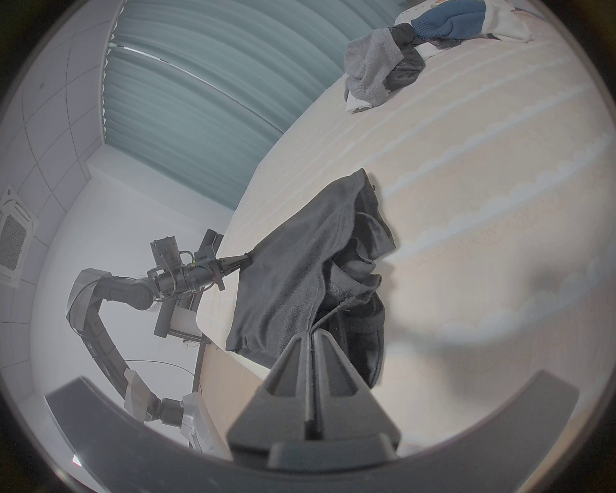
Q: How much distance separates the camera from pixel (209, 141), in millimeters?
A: 1492 millimeters
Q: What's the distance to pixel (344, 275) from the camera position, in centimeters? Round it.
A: 12 centimeters
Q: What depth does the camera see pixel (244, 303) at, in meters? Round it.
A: 0.29 meters
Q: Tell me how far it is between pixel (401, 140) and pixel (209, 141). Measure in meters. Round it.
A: 2.07 meters
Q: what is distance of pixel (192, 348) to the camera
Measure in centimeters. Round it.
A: 181 centimeters
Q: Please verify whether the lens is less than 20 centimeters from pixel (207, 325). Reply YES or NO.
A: NO
